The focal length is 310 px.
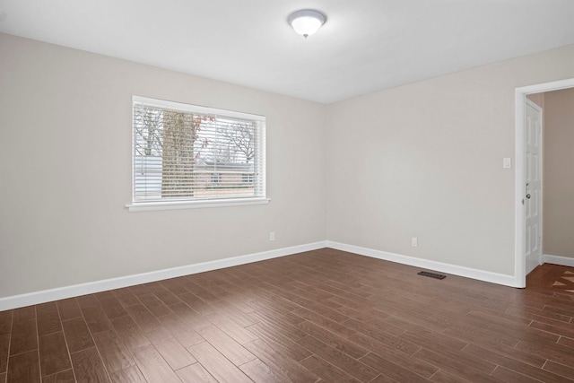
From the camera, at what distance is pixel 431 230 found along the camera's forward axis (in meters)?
4.27

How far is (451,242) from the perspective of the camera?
4.07 metres

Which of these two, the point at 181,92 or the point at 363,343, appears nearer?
the point at 363,343

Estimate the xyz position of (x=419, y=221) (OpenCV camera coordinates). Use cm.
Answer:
(187, 42, 441)

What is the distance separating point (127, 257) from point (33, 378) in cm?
173

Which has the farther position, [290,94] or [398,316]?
[290,94]

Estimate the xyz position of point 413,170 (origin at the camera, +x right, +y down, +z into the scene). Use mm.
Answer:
(1803, -295, 4473)

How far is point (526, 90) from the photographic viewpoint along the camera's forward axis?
3.42 metres

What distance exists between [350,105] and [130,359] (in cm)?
461

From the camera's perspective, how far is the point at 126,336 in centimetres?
242

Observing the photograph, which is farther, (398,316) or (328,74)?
(328,74)

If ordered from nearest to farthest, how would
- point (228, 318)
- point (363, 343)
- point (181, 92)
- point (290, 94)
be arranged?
1. point (363, 343)
2. point (228, 318)
3. point (181, 92)
4. point (290, 94)

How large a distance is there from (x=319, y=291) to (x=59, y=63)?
11.8ft

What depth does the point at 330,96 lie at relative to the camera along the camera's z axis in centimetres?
514

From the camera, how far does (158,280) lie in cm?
377

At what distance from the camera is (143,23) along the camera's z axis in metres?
2.73

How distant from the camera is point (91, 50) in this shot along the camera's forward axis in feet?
10.8

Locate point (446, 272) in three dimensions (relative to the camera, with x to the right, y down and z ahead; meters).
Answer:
(2.09, 1.06, 4.10)

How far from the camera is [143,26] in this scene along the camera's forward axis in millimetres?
2779

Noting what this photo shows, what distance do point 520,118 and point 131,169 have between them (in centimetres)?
444

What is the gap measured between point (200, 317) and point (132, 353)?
2.17 ft

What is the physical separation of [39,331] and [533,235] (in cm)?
545

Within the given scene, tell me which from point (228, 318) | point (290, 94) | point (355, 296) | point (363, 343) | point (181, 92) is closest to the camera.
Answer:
point (363, 343)
